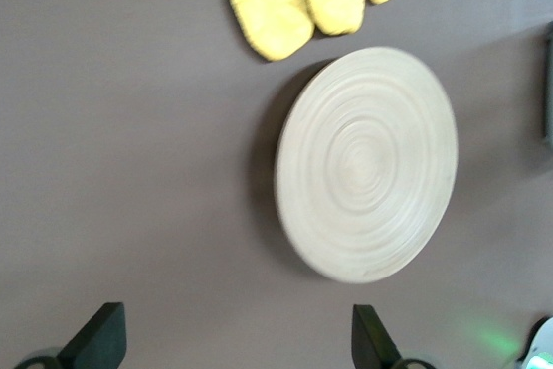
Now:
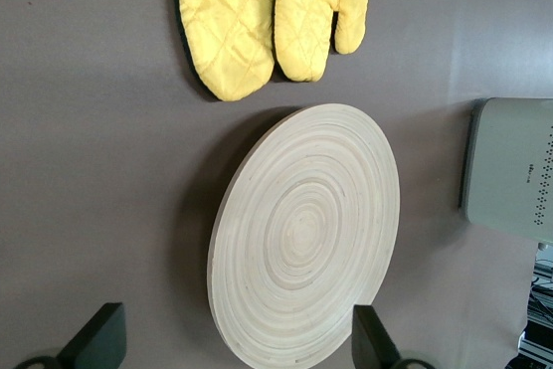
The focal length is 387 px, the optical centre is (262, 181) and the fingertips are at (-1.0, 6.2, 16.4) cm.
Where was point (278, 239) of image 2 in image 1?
[337, 172]
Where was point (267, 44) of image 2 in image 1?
[304, 8]
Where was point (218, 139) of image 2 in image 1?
[274, 93]
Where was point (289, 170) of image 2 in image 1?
[338, 111]
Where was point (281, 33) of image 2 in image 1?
out of view
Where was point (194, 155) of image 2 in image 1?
[256, 109]
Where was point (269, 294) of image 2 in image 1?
[335, 219]
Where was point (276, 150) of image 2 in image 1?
[322, 95]
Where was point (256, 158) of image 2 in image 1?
[303, 104]
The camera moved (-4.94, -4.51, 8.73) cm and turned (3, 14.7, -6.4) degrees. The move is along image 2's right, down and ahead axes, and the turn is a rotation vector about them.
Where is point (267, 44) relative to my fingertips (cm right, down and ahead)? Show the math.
In image 1: (304, 8)
Lens distortion: small
Corrected for the turn = (304, 8) rotated by (-3, -14.7, 6.4) degrees = (222, 32)
Disparity in x = 222 - 267 = -45 px
Pixels from centre = 222 - 262 = -40 px
Depth = (focal length × move right - pixels from centre × move ahead) / disparity = (387 × (-4.94) - (-40) × 8.73) / (-45) = (-1911.78 - (-349.2)) / (-45) = -1562.58 / (-45) = 34.7 cm
Right of the camera = (x - centre x) × depth / focal length = (267 - 262) × 34.7 / 387 = 0.4 cm
Down from the camera = (y - centre y) × depth / focal length = (44 - 181) × 34.7 / 387 = -12.3 cm
Offset = (right, down, depth) - fingertips = (0.4, -12.3, 34.7) - (-1.0, 6.2, 16.4) = (1.4, -18.5, 18.3) cm
If I closed now, would that point be between the fingertips? no
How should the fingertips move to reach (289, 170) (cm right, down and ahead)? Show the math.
In image 1: (338, 111)
Lens distortion: small
Corrected for the turn = (338, 111) rotated by (-3, -14.7, 6.4) degrees = (244, 136)
Disparity in x = 244 - 289 = -45 px
Pixels from centre = 244 - 262 = -18 px
Depth = (focal length × move right - pixels from centre × move ahead) / disparity = (387 × (-4.94) - (-18) × 8.73) / (-45) = (-1911.78 - (-157.14)) / (-45) = -1754.64 / (-45) = 39.0 cm
Right of the camera = (x - centre x) × depth / focal length = (289 - 262) × 39.0 / 387 = 2.7 cm
Down from the camera = (y - centre y) × depth / focal length = (170 - 181) × 39.0 / 387 = -1.1 cm
Offset = (right, down, depth) - fingertips = (2.7, -1.1, 39.0) - (-1.0, 6.2, 16.4) = (3.7, -7.3, 22.6) cm
If I closed now, would that point be between the fingertips? no
